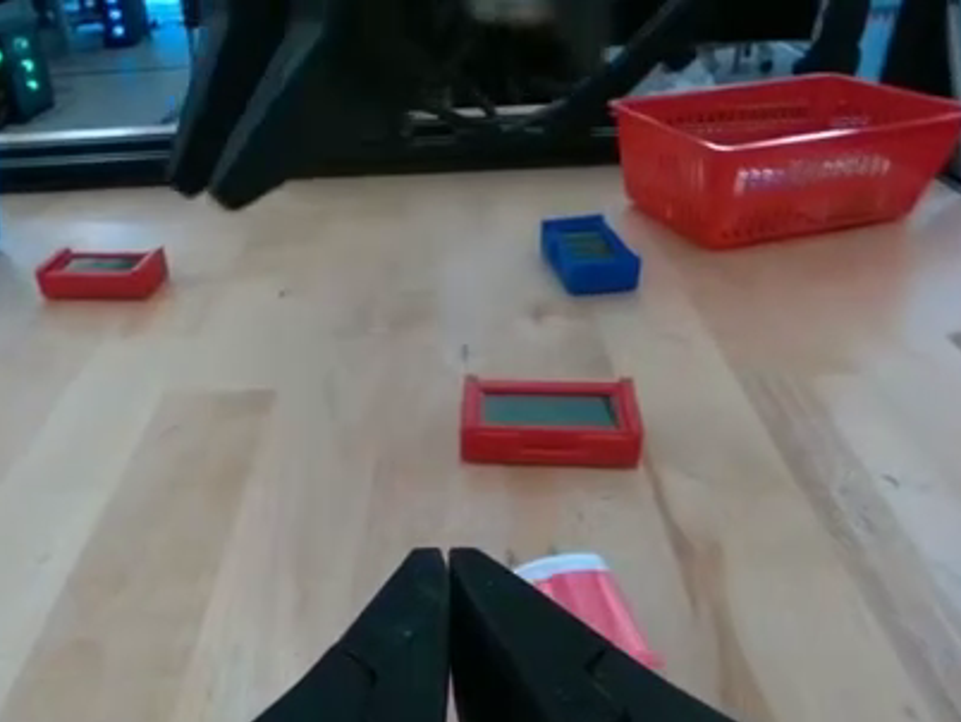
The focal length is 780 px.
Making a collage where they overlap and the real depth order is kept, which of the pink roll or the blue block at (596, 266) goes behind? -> The blue block
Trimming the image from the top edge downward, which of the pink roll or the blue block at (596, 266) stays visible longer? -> The pink roll
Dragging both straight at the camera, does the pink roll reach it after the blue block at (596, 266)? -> No
